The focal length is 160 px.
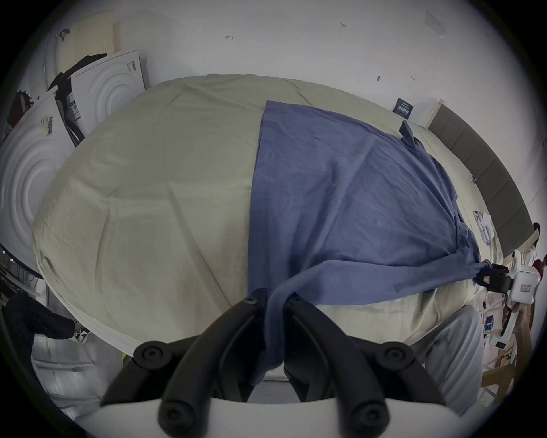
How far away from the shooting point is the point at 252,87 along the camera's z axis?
1.487ft

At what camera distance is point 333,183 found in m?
0.217

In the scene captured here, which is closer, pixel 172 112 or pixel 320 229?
pixel 320 229

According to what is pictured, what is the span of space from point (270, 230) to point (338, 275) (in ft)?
0.270

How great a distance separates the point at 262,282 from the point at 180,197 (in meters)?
0.143

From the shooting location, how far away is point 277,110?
33.2cm

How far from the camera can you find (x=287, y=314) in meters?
0.080

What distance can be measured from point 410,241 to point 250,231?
0.230 metres

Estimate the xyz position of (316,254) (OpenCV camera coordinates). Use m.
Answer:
(0.043, 0.035, 0.156)

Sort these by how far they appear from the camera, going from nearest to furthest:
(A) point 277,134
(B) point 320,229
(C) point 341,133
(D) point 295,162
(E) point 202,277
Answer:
(E) point 202,277 → (B) point 320,229 → (D) point 295,162 → (A) point 277,134 → (C) point 341,133

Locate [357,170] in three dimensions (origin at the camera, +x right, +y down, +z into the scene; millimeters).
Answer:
(140, -82, 241)

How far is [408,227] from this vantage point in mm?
199

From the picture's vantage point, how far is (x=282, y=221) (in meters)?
0.176

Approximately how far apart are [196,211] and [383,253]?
0.761ft

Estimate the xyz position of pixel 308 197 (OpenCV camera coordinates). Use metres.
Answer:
(0.044, -0.029, 0.202)

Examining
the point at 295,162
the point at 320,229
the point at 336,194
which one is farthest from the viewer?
the point at 295,162

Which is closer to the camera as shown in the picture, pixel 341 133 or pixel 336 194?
pixel 336 194

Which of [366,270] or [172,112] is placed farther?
[172,112]

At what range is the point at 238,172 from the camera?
213 millimetres

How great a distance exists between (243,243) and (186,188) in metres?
0.109

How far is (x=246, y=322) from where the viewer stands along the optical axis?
6.9cm

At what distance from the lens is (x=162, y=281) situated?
129 mm

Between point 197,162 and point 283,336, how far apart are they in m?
0.240
